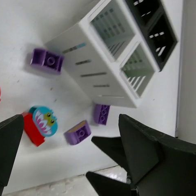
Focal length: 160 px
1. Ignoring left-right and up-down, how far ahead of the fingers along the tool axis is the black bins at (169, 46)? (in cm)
24.4 cm.
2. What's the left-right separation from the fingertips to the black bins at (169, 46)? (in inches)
8.7 in to the right.
